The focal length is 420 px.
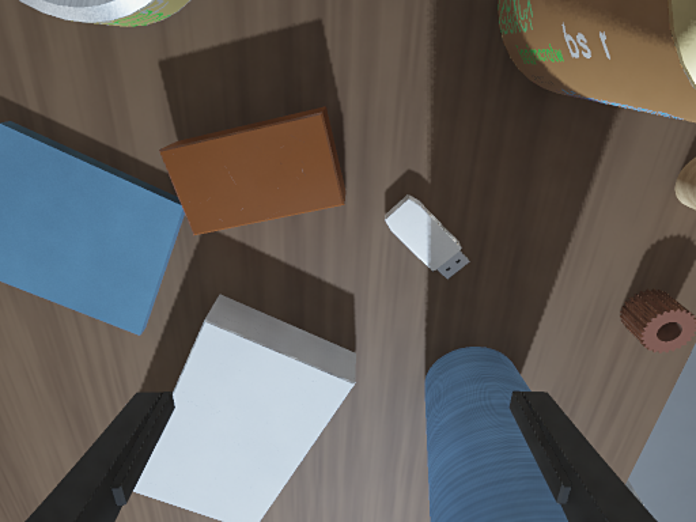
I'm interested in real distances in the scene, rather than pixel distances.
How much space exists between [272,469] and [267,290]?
10.9 centimetres

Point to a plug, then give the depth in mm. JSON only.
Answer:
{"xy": [426, 237], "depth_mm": 199}

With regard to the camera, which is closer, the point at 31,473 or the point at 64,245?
the point at 64,245

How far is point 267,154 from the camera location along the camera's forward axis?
0.172 m

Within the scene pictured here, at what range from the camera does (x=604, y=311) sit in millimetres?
224

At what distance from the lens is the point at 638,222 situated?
202 millimetres

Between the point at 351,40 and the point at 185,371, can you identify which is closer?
the point at 351,40

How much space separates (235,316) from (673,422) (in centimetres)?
145.2

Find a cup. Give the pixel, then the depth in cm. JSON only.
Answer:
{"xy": [480, 443], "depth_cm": 17.4}

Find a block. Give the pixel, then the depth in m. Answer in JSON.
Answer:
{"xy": [257, 171], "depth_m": 0.176}

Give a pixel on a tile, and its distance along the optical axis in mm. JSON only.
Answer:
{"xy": [82, 230], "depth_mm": 205}

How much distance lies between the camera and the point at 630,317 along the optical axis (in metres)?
0.217

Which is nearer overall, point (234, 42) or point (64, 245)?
point (234, 42)

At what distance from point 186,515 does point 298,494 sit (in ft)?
0.289

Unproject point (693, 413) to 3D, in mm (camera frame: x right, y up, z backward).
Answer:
(965, -427, -1186)

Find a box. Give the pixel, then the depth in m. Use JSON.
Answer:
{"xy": [245, 413], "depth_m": 0.230}

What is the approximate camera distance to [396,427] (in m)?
0.266

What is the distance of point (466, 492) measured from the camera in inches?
6.27

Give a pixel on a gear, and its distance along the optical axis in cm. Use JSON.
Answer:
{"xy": [655, 313], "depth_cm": 20.2}

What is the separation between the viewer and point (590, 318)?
226 millimetres

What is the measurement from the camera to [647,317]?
20.6cm

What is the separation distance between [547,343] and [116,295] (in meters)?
0.232

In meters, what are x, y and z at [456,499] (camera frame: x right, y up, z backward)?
(0.041, -0.090, -0.161)
